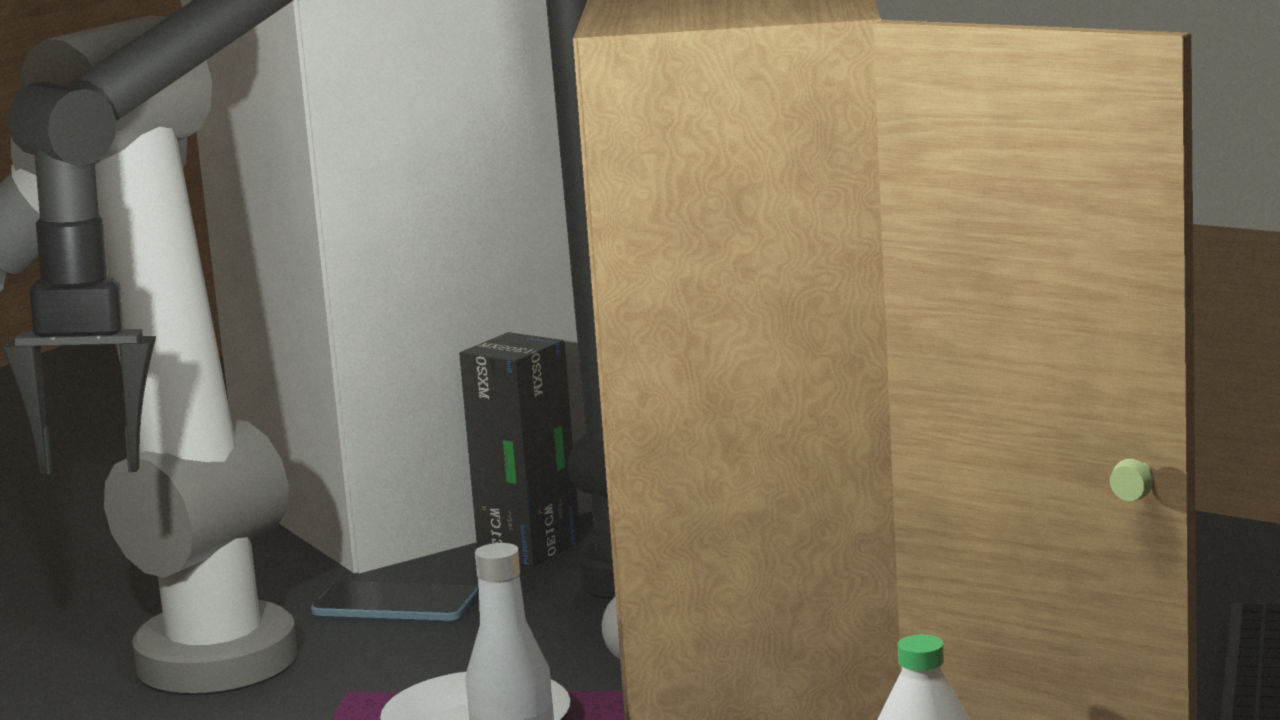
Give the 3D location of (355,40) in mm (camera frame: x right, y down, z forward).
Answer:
(-254, -285, 2336)

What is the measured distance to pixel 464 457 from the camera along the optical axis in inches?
97.84

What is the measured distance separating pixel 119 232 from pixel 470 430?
44.1 centimetres

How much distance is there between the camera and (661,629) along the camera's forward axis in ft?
6.19

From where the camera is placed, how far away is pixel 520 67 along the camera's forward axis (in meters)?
2.43

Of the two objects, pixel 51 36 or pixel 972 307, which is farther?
pixel 51 36

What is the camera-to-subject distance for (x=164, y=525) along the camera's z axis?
216.7 centimetres

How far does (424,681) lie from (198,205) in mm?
3424

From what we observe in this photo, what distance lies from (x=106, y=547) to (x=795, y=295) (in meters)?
1.01

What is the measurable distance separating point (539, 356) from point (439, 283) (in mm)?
118

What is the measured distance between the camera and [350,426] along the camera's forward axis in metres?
2.42

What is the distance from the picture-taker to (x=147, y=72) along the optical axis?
193.9cm

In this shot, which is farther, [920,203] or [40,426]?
[40,426]

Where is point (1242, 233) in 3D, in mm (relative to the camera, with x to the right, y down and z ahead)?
(1500, -315, 6516)

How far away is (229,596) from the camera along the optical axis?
2.21 metres

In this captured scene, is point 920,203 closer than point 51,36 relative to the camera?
Yes

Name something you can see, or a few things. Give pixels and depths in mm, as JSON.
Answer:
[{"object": "box", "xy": [520, 444], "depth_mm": 2406}, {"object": "bottle", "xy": [505, 646], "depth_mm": 1822}]

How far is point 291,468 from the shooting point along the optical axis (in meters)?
2.54
